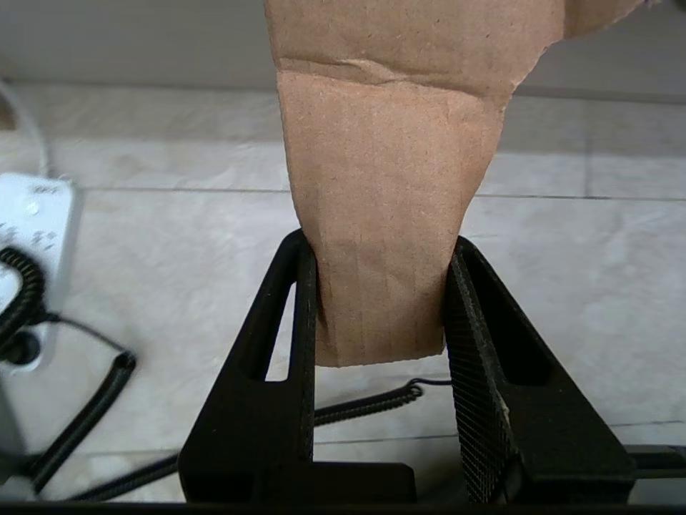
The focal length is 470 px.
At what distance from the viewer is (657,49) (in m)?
0.66

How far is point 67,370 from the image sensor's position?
0.58 metres

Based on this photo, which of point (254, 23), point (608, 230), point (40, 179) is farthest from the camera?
point (608, 230)

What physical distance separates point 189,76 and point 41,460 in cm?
49.0

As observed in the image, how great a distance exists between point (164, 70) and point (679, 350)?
809mm

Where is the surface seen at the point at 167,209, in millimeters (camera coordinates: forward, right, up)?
(596, -226, 61)

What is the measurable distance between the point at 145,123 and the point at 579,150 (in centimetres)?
60.1

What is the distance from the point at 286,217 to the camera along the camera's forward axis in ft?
2.02

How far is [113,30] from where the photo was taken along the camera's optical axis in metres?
0.44

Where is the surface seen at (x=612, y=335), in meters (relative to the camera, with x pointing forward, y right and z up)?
(0.683, 0.393, -0.114)

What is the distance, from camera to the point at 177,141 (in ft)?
1.96

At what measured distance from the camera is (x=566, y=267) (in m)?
0.68

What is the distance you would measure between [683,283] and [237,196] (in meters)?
0.67

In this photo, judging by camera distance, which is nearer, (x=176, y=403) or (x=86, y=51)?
(x=86, y=51)

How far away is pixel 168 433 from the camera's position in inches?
23.27

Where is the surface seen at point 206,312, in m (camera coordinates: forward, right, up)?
(0.601, -0.178, -0.071)

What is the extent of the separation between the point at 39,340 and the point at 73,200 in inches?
6.70

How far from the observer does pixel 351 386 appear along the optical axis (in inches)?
24.66

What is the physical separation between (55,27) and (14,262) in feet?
0.83

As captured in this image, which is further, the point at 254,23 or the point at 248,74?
the point at 248,74

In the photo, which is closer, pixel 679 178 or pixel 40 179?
pixel 40 179

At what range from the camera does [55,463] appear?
1.797 ft

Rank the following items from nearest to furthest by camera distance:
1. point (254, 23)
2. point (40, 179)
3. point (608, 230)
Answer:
point (254, 23) < point (40, 179) < point (608, 230)
